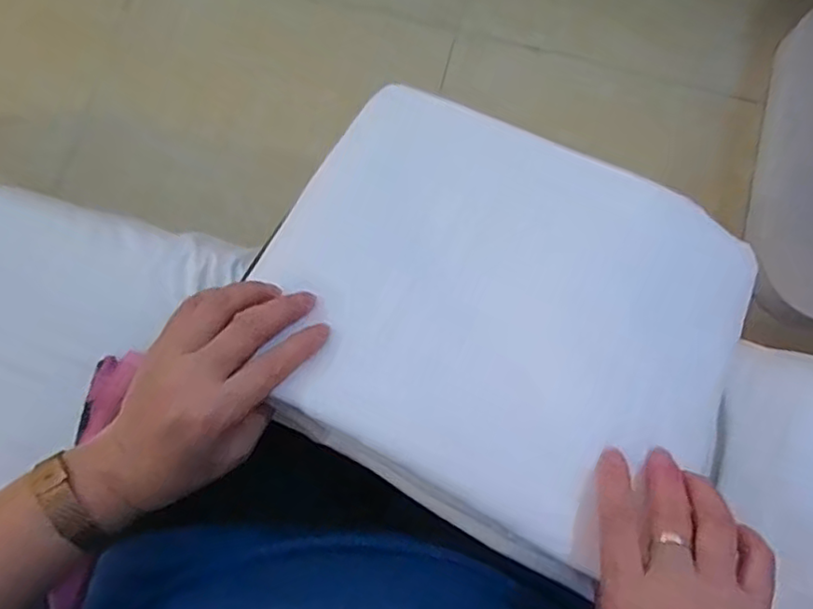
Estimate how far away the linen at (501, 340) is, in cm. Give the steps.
Opposite edges: (289, 210), (713, 463)
True size ≈ 32.4 cm
Apparent size = sqrt((713 - 289)^2 + (463 - 210)^2) = 494 px
Focal length ≈ 620 px
Distance = focal length * true size / apparent size = 620 * 32.4 / 494 = 40.7 cm
